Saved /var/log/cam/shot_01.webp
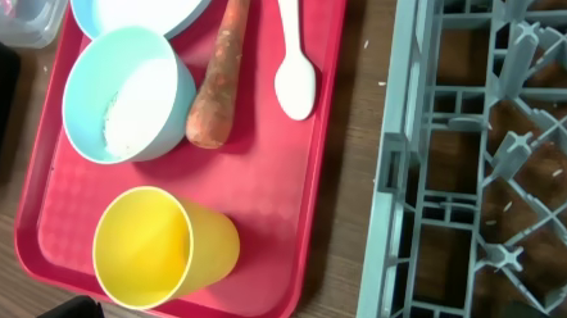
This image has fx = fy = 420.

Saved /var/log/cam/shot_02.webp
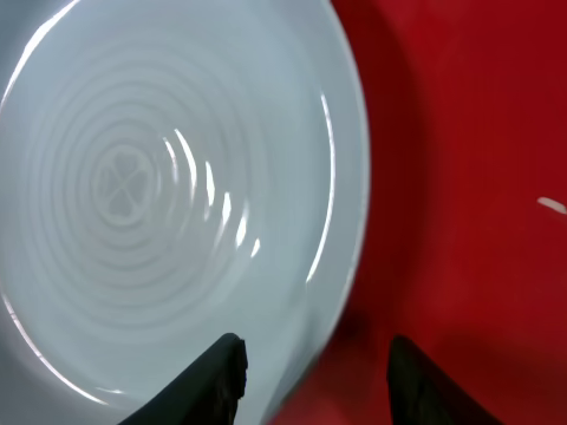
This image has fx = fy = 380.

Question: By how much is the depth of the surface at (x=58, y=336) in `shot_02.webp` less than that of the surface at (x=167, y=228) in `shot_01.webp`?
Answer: 15.2 centimetres

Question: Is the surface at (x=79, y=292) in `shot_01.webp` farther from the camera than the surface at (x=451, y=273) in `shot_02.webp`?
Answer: Yep

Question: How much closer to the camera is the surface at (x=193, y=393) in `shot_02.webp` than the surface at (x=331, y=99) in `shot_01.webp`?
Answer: 24.5 centimetres

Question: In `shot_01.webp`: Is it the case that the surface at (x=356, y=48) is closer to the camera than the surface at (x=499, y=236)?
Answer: Nope

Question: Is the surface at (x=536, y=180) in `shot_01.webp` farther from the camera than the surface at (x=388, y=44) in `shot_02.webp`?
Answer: Yep

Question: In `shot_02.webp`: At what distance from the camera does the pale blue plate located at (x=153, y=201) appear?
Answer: 14.1 centimetres

